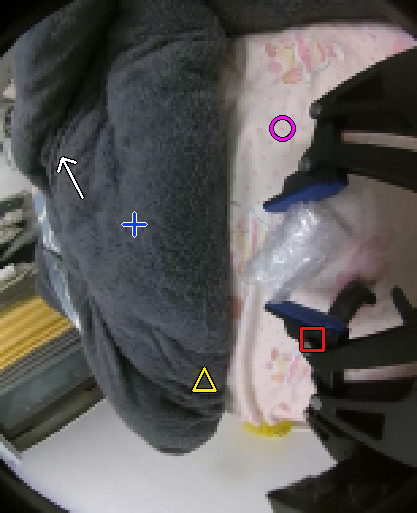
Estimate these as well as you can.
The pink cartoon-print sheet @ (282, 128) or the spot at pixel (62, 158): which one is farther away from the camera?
the spot at pixel (62, 158)
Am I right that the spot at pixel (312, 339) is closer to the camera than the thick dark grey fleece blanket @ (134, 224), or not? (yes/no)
yes
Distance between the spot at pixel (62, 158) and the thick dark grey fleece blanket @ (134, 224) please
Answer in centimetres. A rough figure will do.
approx. 13 cm
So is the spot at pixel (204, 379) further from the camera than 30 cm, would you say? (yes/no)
no
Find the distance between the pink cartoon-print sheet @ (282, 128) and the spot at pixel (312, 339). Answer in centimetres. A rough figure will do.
approx. 12 cm
